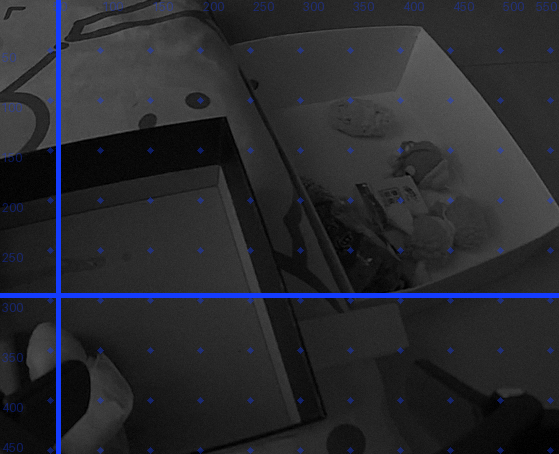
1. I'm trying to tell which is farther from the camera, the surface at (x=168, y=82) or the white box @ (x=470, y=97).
white box @ (x=470, y=97)
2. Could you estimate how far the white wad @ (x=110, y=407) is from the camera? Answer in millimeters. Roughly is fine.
205
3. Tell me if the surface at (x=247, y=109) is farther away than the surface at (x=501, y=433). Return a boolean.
true
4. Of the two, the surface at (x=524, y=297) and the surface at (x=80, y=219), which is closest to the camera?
surface at (x=80, y=219)
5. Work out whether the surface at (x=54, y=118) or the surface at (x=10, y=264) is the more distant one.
surface at (x=54, y=118)
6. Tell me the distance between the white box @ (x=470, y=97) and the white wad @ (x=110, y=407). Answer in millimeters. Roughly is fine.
507
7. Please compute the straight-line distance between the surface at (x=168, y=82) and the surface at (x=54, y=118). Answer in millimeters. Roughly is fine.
98
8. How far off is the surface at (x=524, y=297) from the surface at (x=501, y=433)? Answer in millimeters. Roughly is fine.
510
